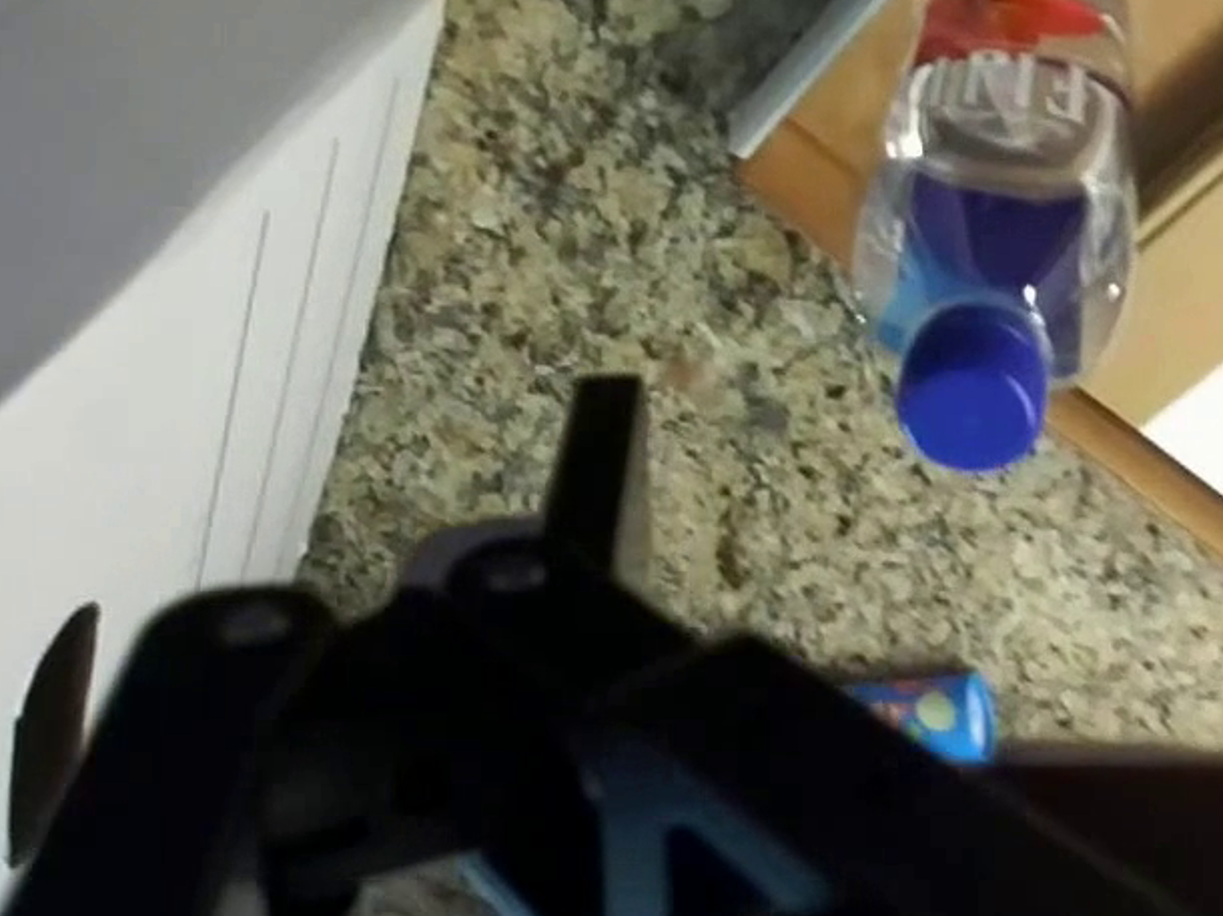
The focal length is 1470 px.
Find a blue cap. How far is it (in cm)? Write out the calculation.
Location: (971, 393)
Opposite edges: (972, 303), (972, 470)
Size in pixels = 470 - 303 = 167 px
Physical size ~ 3.4 cm
Distance from the camera = focal length * physical size / size in pixels = 1470 * 3.4 / 167 = 29.9 cm
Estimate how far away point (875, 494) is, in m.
0.551
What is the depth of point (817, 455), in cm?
54.7
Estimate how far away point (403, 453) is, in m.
0.590
